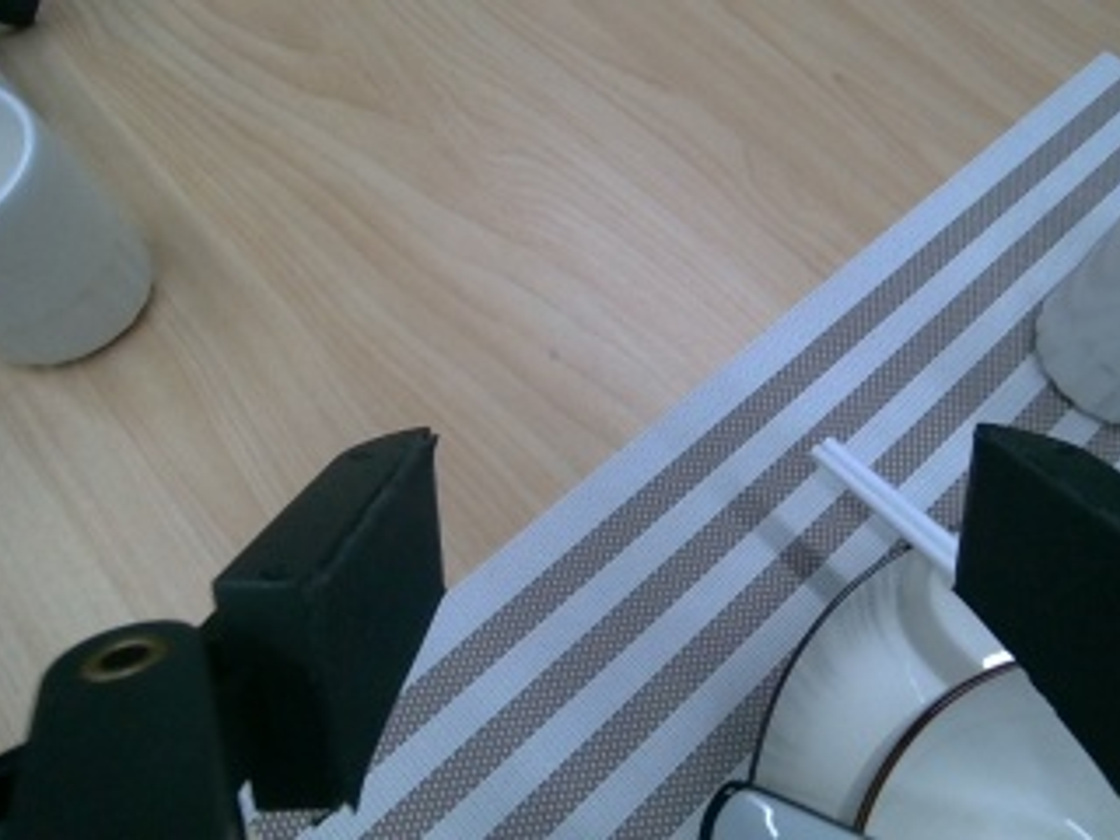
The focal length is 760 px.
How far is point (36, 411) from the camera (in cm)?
24.8
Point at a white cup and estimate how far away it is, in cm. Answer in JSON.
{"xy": [22, 253], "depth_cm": 21.1}
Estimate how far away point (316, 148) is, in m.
0.299
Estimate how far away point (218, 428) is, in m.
0.249
